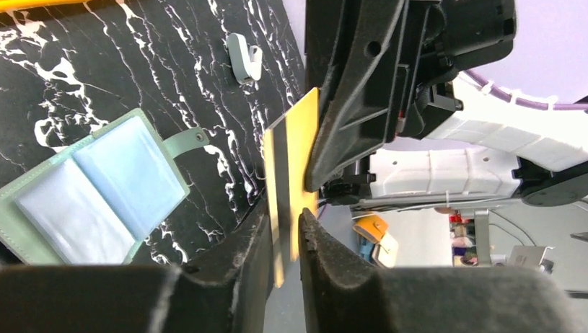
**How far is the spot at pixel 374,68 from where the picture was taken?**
~167 millimetres

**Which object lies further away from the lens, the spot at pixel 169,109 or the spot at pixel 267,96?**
the spot at pixel 267,96

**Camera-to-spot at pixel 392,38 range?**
~174 millimetres

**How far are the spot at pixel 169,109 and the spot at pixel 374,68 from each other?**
~246 millimetres

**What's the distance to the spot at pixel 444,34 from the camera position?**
~235 millimetres

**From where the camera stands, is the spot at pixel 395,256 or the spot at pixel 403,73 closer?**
the spot at pixel 403,73

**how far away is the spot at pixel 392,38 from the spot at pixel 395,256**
~875 millimetres

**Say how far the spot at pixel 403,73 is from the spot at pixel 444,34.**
~75 millimetres

